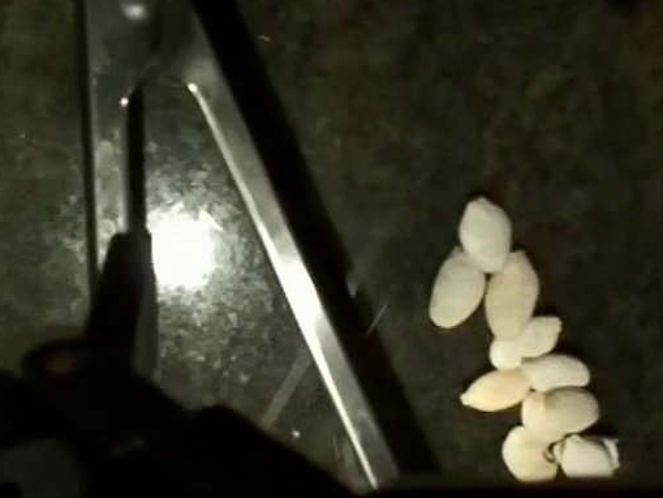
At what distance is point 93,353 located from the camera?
0.118 metres

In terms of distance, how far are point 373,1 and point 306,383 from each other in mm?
101

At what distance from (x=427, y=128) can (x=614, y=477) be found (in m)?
0.116

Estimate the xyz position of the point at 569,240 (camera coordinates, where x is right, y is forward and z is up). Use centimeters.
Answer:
(5.7, 23.9, 0.2)

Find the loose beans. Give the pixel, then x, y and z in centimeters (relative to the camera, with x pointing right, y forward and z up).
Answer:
(539, 338), at (5.1, 24.9, -2.2)

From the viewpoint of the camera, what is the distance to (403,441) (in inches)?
10.34

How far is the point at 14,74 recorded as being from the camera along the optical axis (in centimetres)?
20.6

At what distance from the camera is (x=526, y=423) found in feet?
0.853

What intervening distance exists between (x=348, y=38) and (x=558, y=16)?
4.6 cm

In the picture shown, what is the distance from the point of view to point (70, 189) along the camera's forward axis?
221 millimetres

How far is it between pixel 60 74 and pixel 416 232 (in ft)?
0.302

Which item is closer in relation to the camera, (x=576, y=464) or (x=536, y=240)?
(x=536, y=240)

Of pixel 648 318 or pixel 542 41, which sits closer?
pixel 542 41

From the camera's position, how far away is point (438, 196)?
231mm

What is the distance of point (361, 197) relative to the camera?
0.229 metres

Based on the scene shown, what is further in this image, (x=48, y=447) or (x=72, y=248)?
(x=72, y=248)

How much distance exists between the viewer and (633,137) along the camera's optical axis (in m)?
0.228

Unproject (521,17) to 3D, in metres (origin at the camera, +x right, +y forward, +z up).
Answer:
(0.041, 0.212, 0.051)
